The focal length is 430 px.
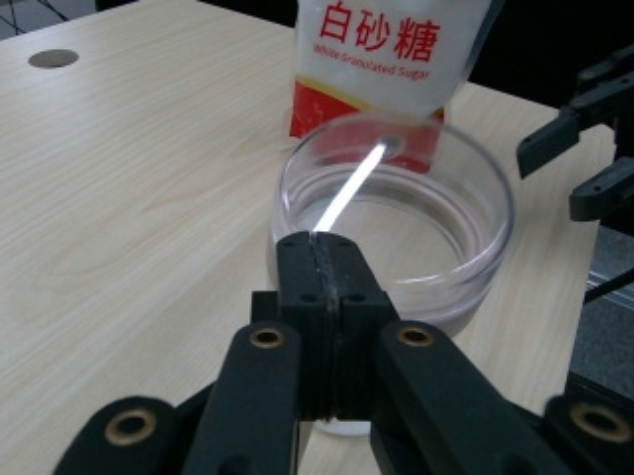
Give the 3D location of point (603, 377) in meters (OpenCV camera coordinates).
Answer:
(0.520, 0.255, 0.828)

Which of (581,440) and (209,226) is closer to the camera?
(581,440)

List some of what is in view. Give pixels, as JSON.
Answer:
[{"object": "thin white spoon", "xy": [351, 185]}]

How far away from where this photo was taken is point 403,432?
69 millimetres

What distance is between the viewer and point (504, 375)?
22.7 cm

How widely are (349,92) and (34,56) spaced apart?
1.190 ft

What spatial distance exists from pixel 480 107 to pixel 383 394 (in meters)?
0.426

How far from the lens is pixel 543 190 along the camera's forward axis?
349 millimetres

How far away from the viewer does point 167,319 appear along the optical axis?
223mm

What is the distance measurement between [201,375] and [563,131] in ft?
0.793

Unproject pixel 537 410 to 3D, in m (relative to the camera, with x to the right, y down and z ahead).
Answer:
(0.106, 0.084, 0.216)

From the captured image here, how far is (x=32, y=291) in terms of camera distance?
0.224 metres

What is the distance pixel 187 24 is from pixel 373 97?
372 mm

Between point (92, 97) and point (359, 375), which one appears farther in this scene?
point (92, 97)

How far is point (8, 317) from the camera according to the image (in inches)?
8.30

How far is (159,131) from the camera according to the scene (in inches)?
13.71

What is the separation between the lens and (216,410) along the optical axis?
5.7 centimetres

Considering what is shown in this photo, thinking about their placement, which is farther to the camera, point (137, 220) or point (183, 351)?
point (137, 220)
